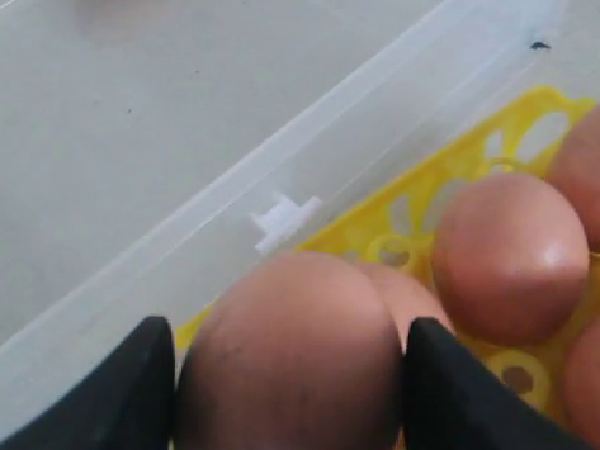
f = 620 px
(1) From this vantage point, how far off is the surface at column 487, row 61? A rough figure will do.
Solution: Approx. 29 centimeters
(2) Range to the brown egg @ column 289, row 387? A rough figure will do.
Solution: Approx. 10 centimeters
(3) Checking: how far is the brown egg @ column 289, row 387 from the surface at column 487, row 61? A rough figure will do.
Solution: Approx. 23 centimeters
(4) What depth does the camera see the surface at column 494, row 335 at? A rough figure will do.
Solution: Approx. 18 centimeters
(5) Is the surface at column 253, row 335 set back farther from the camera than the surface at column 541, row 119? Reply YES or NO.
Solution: NO
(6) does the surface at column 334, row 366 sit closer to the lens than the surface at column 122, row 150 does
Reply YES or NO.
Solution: YES
